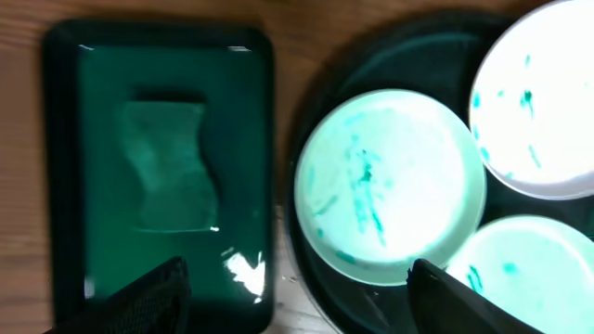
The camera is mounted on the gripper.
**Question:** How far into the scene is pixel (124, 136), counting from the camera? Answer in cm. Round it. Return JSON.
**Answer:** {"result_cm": 26}

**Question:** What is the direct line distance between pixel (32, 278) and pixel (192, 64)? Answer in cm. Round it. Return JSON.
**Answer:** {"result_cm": 26}

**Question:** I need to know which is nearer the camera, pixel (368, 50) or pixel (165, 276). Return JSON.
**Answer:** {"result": "pixel (165, 276)"}

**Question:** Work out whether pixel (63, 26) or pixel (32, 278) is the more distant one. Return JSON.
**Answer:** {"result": "pixel (32, 278)"}

